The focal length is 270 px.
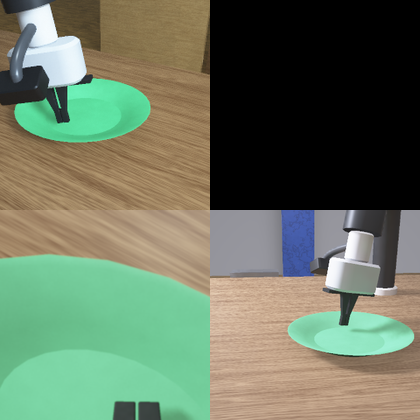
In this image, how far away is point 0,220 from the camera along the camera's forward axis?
11.1 cm

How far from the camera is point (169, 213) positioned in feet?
0.30

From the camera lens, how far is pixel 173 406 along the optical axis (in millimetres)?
120

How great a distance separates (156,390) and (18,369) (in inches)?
2.66

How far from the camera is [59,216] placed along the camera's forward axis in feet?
0.34

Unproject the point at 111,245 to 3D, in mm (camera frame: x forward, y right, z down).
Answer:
(102, 3, -26)

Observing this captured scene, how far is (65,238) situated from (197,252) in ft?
0.16

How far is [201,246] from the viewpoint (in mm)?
92

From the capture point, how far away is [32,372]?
0.14 meters

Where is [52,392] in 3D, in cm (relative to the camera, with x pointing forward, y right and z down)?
(13.7, -2.5, 3.8)

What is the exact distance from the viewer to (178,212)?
0.294 feet

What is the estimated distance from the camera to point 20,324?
11.6 cm

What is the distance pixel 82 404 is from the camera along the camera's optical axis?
135 mm

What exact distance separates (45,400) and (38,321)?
50 millimetres

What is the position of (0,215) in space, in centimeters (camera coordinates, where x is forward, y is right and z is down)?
(11.0, -4.0, -3.9)
